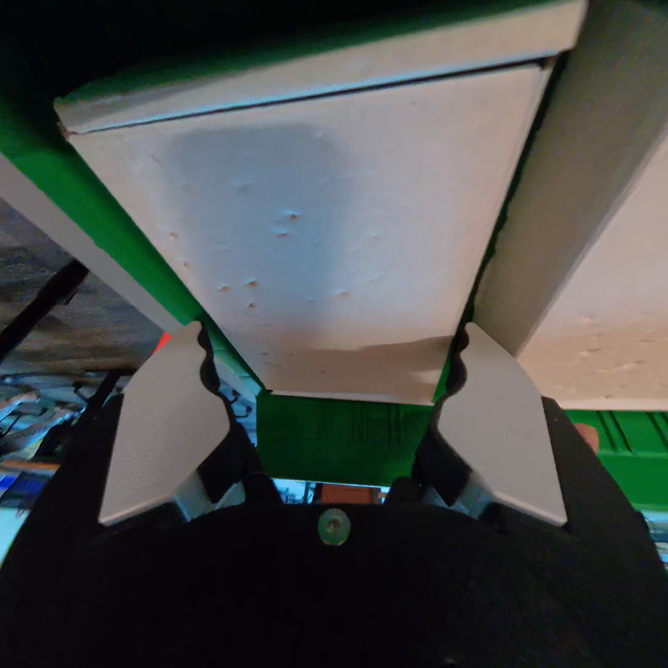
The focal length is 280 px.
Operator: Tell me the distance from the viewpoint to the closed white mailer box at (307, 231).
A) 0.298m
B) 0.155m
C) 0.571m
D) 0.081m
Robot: D
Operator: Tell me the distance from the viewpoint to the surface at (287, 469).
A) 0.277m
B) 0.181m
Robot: B
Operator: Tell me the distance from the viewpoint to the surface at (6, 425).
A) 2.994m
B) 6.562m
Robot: A
